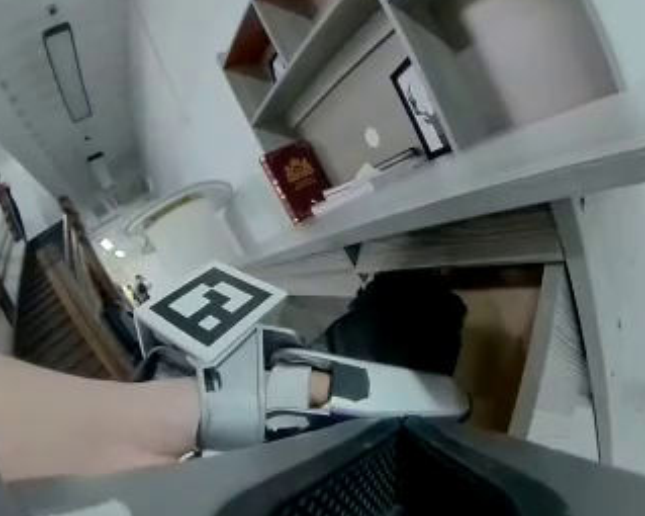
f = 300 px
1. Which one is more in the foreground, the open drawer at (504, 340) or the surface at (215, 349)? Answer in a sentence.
The closer one is the surface at (215, 349).
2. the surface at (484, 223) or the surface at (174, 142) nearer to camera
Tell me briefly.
The surface at (484, 223), it seems.
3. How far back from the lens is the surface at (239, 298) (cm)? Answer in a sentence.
I'd estimate 18.3 centimeters.
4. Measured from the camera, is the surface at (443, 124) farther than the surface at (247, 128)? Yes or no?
No.
